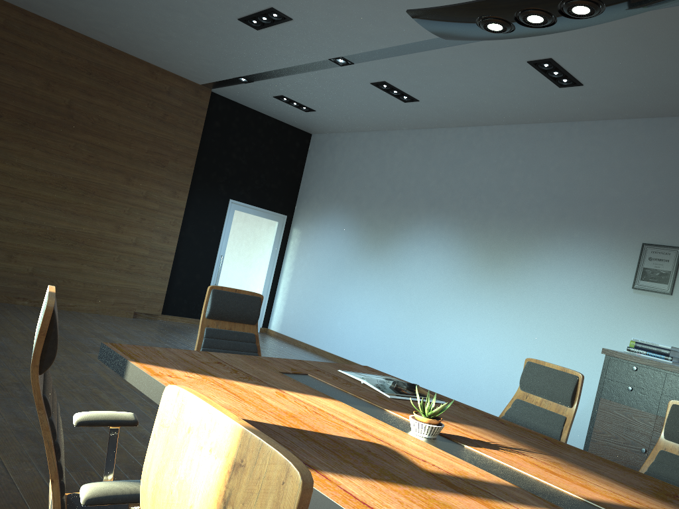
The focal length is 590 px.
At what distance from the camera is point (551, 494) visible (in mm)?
1977

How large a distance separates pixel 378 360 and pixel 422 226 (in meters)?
2.04

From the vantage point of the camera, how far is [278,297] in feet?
34.8

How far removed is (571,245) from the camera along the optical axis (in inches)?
262

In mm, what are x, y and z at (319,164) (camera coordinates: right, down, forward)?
(-344, -2058, 10330)

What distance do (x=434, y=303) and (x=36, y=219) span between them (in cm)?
546

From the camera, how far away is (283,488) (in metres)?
0.73

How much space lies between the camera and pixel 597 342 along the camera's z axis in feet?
20.6

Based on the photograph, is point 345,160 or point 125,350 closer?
point 125,350

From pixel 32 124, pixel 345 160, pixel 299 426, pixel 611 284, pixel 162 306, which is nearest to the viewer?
pixel 299 426

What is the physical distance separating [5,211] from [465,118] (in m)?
6.10

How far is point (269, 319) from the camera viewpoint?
10691mm

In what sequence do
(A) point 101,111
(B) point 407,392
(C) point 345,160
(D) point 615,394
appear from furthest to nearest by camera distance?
(C) point 345,160 → (A) point 101,111 → (D) point 615,394 → (B) point 407,392

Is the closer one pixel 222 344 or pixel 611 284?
pixel 222 344

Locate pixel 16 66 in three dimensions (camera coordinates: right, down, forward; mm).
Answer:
(-4071, -2715, 7413)

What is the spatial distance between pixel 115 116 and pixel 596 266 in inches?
261

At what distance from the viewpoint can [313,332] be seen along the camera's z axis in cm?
973

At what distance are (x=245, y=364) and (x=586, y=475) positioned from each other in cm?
165

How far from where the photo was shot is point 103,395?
4.65 m

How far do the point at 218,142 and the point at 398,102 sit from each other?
129 inches

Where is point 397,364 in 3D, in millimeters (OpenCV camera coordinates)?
(819, 1166, 8292)

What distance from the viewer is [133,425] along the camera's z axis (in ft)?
6.99

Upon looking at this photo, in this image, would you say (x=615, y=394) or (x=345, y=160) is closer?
(x=615, y=394)
